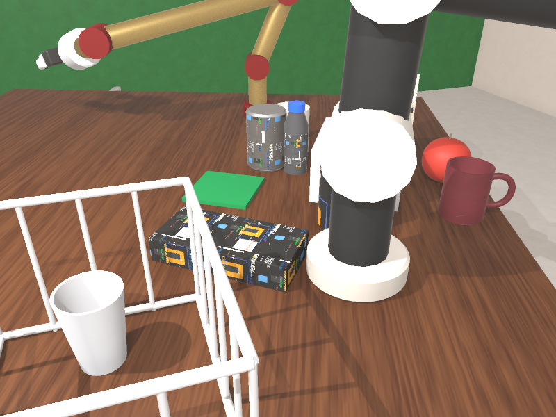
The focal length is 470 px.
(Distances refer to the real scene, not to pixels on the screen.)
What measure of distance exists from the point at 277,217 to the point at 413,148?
308mm

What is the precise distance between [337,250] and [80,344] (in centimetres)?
29.6

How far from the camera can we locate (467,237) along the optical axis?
0.685 metres

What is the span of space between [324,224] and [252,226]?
11.2 cm

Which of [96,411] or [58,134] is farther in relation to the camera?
[58,134]

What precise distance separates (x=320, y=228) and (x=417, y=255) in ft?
0.474

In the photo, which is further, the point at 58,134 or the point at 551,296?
the point at 58,134

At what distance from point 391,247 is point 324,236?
3.39 inches

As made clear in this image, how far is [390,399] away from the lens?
44.1 centimetres

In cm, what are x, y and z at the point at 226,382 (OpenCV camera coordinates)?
(-4.6, 15.4, 41.9)

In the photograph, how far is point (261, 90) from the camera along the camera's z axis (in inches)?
43.82

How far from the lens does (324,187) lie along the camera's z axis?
0.663m

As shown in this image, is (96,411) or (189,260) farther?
(189,260)

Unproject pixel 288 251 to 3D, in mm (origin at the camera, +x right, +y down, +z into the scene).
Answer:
(13, 53, 588)

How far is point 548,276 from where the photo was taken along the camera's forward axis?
1837mm

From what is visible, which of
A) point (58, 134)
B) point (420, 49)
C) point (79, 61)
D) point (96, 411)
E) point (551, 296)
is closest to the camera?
point (96, 411)

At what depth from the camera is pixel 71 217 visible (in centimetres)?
73.3

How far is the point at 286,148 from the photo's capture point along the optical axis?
0.852 metres

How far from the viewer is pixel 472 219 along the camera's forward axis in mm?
709

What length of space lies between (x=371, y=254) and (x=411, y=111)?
0.413 meters

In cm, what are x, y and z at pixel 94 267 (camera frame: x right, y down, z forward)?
(-19.3, 6.2, 49.7)

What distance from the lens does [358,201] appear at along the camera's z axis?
1.655ft

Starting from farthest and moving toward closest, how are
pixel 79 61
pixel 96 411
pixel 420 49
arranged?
pixel 79 61 → pixel 420 49 → pixel 96 411
